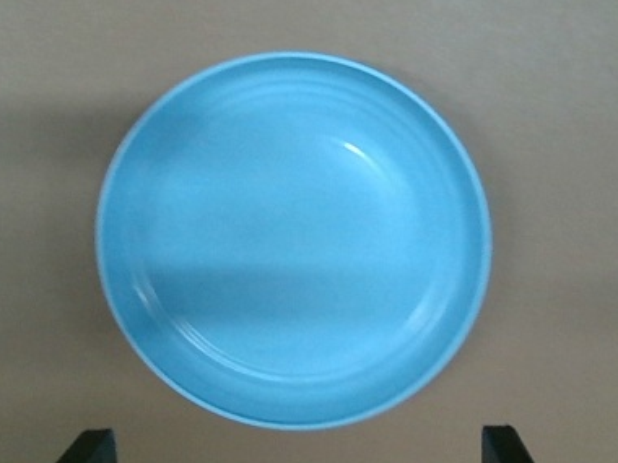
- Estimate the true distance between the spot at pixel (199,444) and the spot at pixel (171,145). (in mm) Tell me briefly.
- From the spot at pixel (199,444) to the spot at pixel (171,145) it is 176 mm.
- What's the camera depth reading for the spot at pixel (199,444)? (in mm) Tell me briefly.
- The camera is separated from the spot at pixel (199,444) by 374 mm.
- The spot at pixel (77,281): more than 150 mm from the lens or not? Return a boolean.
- true
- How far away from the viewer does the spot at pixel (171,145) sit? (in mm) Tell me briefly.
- Along the camera's viewing axis, the spot at pixel (171,145) is 320 mm out.
